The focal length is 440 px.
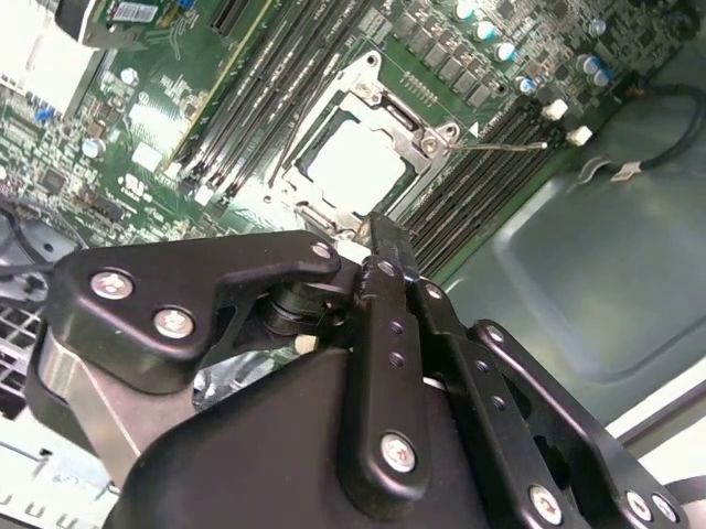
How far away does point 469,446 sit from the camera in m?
0.078

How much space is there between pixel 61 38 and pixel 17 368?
185 millimetres

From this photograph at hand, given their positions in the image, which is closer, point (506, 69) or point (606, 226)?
point (606, 226)

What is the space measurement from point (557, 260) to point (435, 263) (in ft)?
0.253

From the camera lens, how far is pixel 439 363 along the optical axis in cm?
9.9

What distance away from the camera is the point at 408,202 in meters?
0.255

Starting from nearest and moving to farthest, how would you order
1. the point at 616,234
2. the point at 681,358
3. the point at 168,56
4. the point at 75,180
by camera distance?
the point at 681,358 → the point at 616,234 → the point at 168,56 → the point at 75,180

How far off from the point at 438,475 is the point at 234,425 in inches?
1.33

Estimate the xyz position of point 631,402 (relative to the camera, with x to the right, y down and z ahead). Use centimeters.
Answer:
(8.7, 4.4, 13.4)

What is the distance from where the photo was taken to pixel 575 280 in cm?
19.8

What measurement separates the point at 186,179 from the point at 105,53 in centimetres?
7.3

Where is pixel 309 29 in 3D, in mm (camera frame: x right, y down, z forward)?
(-21, -115, 214)

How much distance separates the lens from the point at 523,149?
241 mm

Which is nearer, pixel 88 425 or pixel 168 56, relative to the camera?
pixel 88 425

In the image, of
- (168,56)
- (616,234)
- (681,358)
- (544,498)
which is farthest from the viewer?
(168,56)

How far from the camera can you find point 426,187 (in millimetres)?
252

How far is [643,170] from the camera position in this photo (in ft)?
0.658

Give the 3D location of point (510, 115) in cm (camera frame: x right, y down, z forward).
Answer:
(8.5, -7.9, 23.3)

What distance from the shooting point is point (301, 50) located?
8.57 inches

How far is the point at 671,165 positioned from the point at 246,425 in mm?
210

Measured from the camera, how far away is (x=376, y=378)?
75mm

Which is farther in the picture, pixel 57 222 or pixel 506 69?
pixel 57 222

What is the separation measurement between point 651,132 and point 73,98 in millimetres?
289
